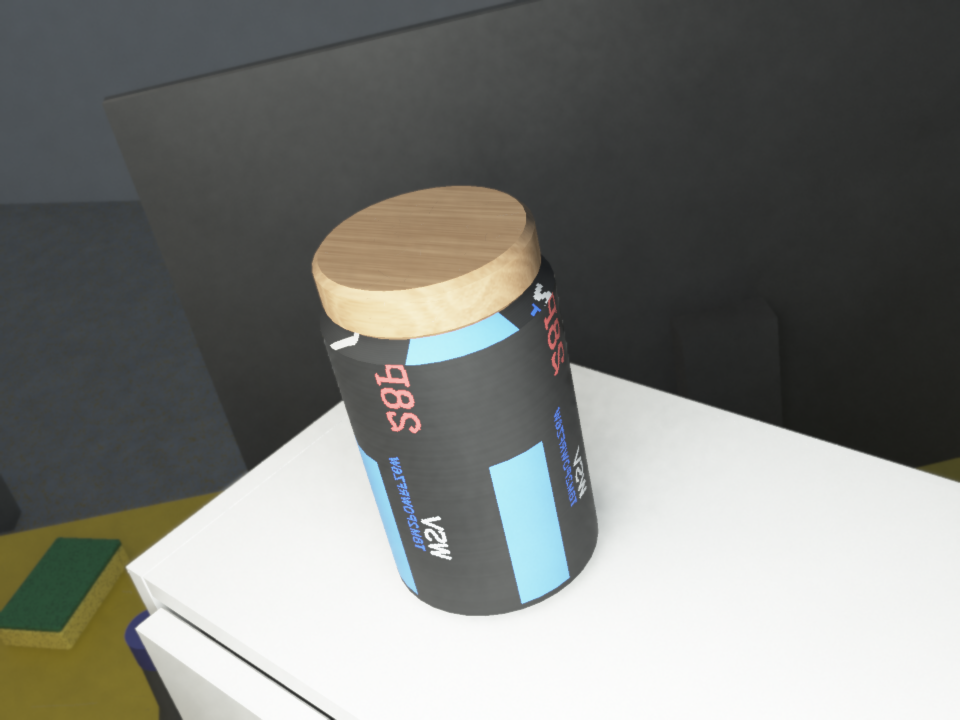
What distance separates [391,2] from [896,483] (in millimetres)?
3110

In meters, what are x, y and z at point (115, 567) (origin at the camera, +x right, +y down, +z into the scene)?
(-0.320, 0.182, 0.969)

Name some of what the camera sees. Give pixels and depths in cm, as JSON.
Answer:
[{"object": "jar", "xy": [460, 396], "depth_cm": 29.5}]

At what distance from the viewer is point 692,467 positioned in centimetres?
38.8

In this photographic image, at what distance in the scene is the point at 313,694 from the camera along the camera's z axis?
34.0 centimetres

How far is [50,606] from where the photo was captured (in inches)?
36.23

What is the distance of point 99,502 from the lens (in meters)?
2.538

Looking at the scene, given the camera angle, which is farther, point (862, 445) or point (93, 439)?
point (93, 439)

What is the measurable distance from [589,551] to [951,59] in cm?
38.1

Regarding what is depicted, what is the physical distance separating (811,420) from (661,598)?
1.276 ft

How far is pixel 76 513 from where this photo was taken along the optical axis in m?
2.520

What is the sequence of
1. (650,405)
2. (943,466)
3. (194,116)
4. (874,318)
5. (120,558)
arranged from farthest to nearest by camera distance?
(120,558)
(943,466)
(874,318)
(194,116)
(650,405)

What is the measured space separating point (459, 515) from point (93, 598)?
71.8 centimetres

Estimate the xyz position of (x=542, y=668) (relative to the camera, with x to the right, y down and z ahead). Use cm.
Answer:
(1.9, 9.1, 32.7)

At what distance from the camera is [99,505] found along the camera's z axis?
2528 millimetres

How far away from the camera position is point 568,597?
34.9cm

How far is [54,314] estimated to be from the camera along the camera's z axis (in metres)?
3.385

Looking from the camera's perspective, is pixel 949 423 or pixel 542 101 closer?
pixel 542 101
